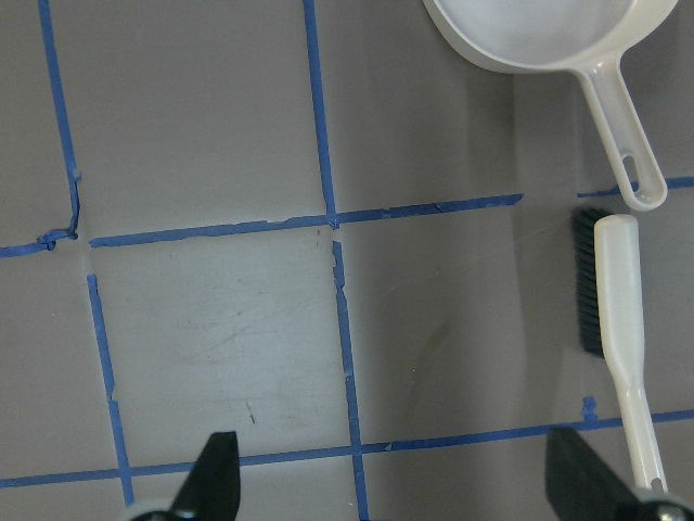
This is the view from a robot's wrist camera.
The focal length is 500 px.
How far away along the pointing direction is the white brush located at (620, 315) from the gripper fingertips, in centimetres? 28.7 centimetres.
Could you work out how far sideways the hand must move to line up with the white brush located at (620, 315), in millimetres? Right 226 millimetres.
